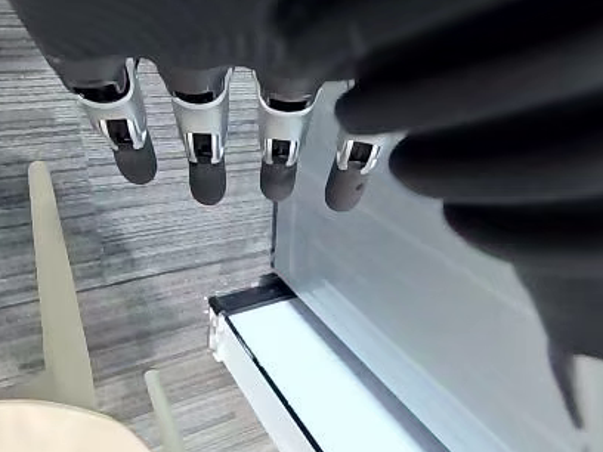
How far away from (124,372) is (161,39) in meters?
0.775

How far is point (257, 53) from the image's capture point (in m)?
0.066

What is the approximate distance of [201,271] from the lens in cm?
72.4

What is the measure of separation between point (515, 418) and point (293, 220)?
421 mm

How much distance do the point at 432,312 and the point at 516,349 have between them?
0.098 metres

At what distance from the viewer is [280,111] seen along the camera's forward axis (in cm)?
13.2

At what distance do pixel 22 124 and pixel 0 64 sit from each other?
64 mm

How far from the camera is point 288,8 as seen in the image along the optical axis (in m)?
0.057

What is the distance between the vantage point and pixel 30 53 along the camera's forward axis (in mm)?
487

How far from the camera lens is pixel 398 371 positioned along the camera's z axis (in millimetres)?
552

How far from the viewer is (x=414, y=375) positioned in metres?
0.525

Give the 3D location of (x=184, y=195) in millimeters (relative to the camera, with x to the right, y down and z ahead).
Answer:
(-173, -43, 651)

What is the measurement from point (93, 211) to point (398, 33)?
2.010ft

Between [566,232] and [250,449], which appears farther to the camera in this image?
[250,449]

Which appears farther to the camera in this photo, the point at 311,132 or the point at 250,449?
the point at 250,449

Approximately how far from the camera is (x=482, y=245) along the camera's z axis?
0.068 metres

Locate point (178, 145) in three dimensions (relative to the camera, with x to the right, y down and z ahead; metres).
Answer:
(-0.169, -0.108, 0.613)

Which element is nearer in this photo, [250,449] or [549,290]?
[549,290]

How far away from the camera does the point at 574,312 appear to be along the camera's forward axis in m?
0.067

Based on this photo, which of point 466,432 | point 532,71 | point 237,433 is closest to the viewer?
point 532,71

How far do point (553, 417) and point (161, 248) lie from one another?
534 millimetres

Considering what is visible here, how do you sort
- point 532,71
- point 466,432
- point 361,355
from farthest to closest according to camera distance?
point 361,355 → point 466,432 → point 532,71

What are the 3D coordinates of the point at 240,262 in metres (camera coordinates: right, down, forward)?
(-0.106, 0.063, 0.755)
